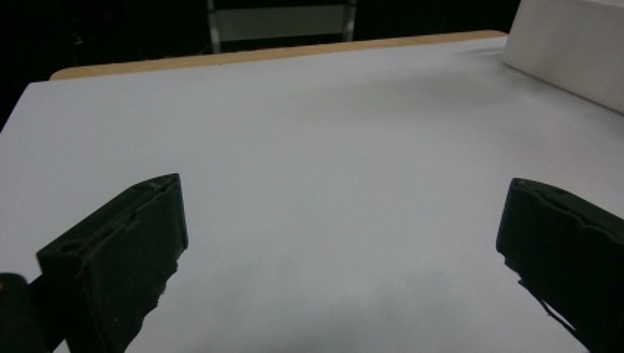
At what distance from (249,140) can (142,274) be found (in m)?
0.208

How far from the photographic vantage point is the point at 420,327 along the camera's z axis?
15.5 centimetres

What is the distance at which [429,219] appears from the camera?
210 mm

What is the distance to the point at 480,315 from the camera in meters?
0.161

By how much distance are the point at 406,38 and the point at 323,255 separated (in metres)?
0.525

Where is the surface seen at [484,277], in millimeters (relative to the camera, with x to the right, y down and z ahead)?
(97, 56, 179)

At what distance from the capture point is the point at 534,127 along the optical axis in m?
0.313

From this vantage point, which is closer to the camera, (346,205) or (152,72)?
(346,205)

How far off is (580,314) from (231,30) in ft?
5.810

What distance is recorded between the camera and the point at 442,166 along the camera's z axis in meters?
0.256

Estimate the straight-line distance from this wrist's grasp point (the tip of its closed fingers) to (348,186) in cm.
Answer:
11.9

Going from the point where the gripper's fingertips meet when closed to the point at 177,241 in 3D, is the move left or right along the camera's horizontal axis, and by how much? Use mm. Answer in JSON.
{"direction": "left", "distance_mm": 45}

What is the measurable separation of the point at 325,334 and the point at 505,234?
9.7cm

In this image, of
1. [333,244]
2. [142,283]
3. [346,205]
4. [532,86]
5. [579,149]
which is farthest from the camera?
[532,86]

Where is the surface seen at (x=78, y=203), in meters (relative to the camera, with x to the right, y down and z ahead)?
(-0.151, 0.017, 0.205)

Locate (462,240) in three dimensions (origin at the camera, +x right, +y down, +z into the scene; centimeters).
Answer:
(9.4, 4.0, 19.9)

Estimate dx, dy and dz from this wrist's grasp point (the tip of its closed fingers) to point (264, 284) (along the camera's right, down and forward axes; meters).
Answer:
(-0.035, 0.049, 0.055)

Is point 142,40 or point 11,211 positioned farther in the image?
point 142,40

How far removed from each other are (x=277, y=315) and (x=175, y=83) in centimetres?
29.3

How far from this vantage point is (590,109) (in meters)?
0.350

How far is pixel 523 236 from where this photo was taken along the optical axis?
8.3cm

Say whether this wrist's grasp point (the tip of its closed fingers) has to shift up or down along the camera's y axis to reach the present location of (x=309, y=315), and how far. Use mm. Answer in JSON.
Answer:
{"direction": "down", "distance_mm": 61}

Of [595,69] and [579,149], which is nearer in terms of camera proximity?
[579,149]

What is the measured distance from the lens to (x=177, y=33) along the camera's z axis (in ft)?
4.865

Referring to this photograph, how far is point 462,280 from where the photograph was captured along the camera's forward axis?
17.7 cm

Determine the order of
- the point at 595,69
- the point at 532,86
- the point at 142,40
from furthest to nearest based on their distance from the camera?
the point at 142,40 > the point at 532,86 > the point at 595,69

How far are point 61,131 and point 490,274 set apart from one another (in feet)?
1.110
